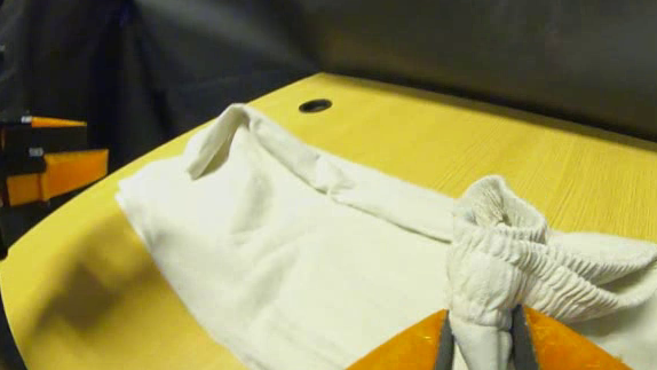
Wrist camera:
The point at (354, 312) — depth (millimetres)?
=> 244
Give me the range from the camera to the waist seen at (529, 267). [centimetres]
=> 13.0
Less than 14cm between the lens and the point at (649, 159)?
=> no
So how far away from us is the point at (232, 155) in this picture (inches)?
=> 16.6
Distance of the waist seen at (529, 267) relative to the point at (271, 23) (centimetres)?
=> 62.2
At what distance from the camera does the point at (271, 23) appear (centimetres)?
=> 60.0
